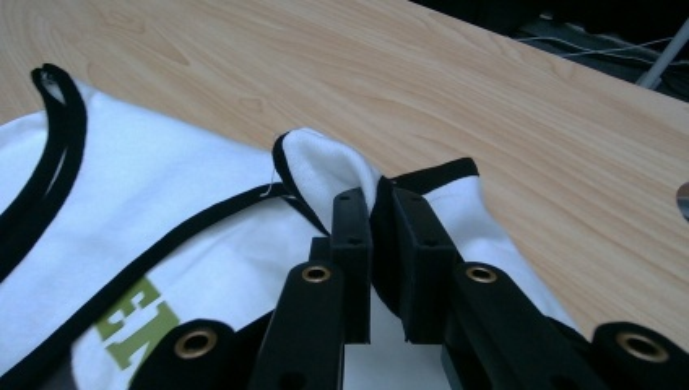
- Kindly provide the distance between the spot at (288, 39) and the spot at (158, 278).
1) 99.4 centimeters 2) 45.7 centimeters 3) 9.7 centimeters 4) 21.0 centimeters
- 4
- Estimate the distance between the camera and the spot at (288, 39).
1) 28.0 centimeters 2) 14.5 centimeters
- 1
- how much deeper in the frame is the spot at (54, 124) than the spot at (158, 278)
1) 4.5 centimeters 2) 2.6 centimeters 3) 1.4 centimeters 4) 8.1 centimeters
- 1
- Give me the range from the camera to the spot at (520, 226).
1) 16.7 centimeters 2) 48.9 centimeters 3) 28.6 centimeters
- 1
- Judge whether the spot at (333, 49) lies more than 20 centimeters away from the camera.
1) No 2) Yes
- 2
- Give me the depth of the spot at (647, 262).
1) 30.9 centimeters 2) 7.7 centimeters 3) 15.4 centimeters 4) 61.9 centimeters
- 3
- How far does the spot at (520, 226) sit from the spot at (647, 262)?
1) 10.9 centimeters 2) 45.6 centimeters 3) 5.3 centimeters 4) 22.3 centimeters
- 3
